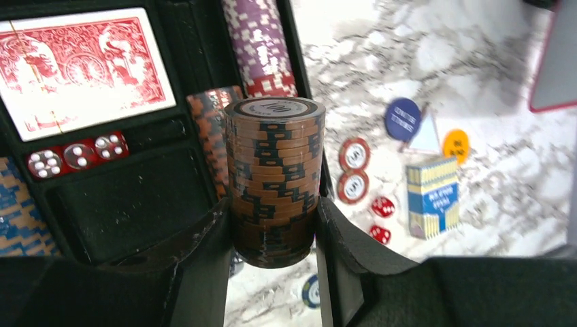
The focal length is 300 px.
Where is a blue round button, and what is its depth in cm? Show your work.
Position in the image: (403, 112)
Edges: (397, 139), (407, 98)
Apparent size = √((407 − 397)² + (139 − 98)²) = 42 px
Actual size ≈ 4.7 cm
Distance from the camera = focal length × actual size / apparent size = 300 × 4.7 / 42 = 33.6 cm
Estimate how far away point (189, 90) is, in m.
0.21
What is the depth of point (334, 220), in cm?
11.0
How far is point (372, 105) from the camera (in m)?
0.32
